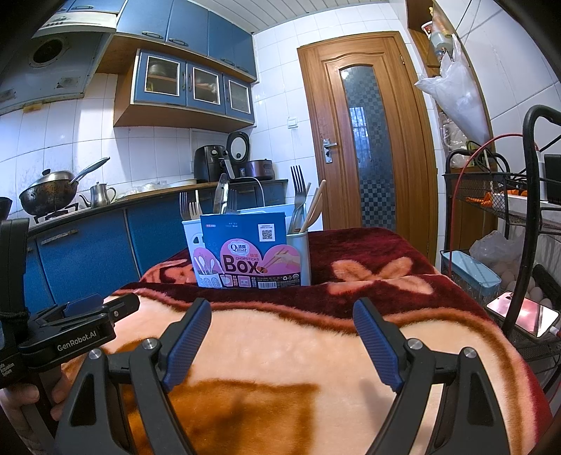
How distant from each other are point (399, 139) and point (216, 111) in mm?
1259

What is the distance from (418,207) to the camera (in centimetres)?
123.1

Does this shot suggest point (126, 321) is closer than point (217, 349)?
No

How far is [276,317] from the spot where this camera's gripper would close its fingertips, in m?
0.108

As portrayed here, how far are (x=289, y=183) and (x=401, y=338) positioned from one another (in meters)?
1.659

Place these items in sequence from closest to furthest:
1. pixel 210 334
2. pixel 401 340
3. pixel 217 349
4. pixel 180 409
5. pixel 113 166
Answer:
pixel 401 340, pixel 180 409, pixel 217 349, pixel 210 334, pixel 113 166

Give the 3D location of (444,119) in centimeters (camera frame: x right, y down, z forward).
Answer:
(92.7, -70.6, 80.3)

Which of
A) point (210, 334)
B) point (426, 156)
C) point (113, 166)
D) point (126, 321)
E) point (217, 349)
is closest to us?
point (217, 349)

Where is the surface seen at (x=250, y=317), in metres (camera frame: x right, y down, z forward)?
(-0.034, 0.084, 0.229)

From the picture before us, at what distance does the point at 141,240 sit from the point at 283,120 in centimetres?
138.0

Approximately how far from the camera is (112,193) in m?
0.885

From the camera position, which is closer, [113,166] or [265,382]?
[265,382]

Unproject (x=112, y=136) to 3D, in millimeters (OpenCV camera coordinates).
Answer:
(-1016, -643, 871)

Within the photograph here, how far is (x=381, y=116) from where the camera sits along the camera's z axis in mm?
1165

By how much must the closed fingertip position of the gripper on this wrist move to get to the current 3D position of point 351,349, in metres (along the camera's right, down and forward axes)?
(0.059, 0.055, 0.032)

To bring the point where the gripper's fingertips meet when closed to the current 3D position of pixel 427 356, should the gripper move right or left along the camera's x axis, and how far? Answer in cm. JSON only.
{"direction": "right", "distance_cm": 5.5}

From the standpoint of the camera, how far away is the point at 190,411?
0.360 ft

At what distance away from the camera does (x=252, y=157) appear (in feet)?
5.690

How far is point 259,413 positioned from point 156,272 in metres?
0.412

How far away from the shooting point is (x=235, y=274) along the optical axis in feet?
0.995

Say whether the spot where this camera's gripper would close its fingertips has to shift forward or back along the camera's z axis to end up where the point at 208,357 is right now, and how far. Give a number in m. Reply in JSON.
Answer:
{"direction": "forward", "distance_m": 0.041}

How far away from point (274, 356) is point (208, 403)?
0.071 m

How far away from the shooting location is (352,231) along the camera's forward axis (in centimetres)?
54.3

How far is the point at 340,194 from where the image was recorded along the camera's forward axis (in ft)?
4.814

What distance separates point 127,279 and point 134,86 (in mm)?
976

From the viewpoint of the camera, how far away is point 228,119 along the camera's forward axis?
1379mm

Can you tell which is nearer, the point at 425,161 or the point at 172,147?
the point at 425,161
